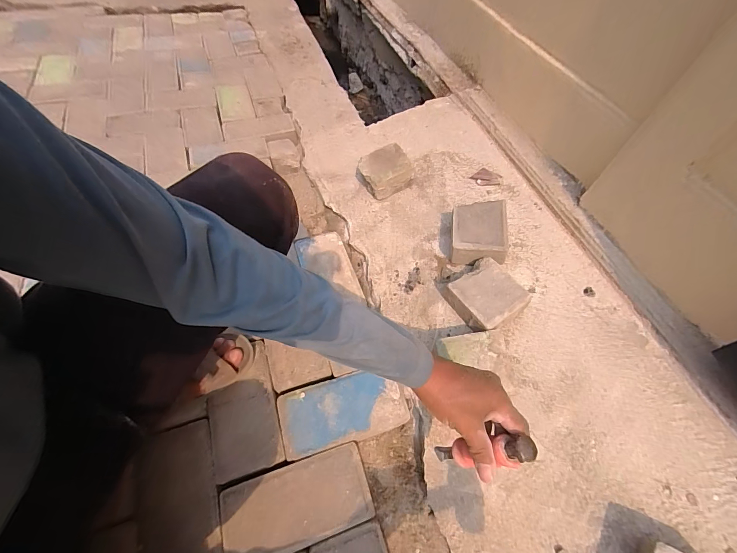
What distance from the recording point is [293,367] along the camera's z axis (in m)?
0.575

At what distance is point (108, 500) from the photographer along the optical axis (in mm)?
448

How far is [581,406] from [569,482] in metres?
0.116

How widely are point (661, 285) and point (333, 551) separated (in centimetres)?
71.9

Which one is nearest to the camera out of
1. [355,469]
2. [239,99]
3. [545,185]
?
[355,469]

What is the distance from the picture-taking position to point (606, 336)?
1.894ft

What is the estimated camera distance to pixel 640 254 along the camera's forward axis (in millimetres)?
634

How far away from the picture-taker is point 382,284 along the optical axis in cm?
66.7

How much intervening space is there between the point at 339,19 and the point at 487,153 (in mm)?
1474

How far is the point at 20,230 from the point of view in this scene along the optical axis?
0.587ft

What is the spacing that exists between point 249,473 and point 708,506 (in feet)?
2.140

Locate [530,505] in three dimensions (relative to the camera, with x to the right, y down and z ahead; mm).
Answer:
(233, 329, 466)

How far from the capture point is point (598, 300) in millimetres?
611

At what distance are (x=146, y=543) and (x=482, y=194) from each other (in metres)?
0.852

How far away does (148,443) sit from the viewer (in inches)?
19.65

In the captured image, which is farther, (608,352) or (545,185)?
(545,185)

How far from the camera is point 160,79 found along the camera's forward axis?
1.103 m

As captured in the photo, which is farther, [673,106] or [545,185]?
[545,185]

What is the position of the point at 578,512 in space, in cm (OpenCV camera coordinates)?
(29.8, 33.4, 45.8)

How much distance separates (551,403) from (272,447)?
0.455 m

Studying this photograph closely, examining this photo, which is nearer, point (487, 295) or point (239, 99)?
point (487, 295)

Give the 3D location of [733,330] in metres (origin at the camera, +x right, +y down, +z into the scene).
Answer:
(0.594, 0.089, 0.529)

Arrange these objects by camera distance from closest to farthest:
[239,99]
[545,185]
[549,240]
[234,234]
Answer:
[234,234]
[549,240]
[545,185]
[239,99]
